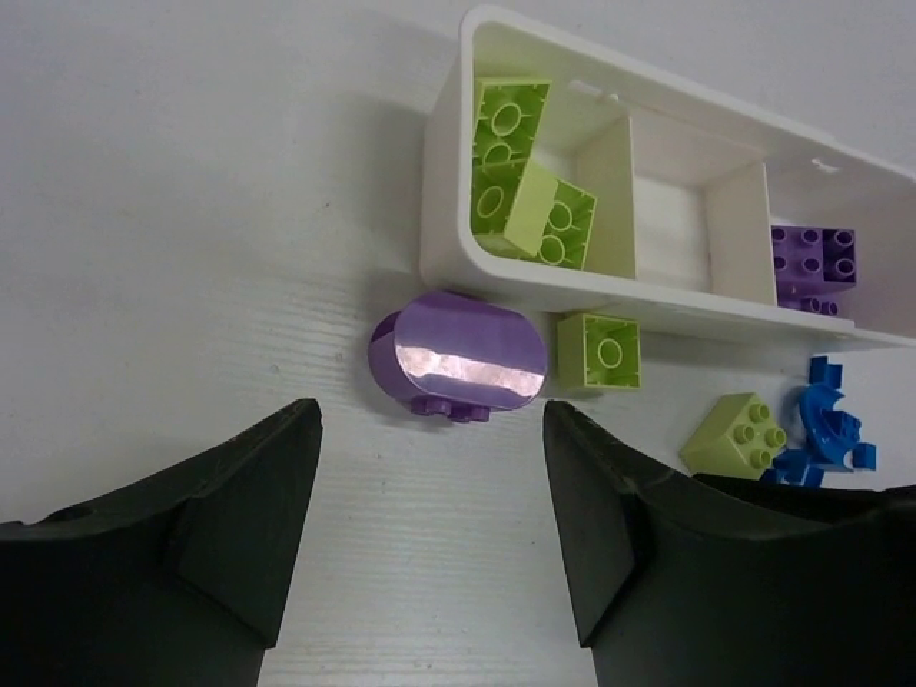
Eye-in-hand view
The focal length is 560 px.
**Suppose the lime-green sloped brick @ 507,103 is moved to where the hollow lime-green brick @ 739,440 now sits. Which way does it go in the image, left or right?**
Right.

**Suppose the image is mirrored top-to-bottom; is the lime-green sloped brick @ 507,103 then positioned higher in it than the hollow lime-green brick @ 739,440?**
No.

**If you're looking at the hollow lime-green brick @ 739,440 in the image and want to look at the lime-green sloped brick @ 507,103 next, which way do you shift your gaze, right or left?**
Left.

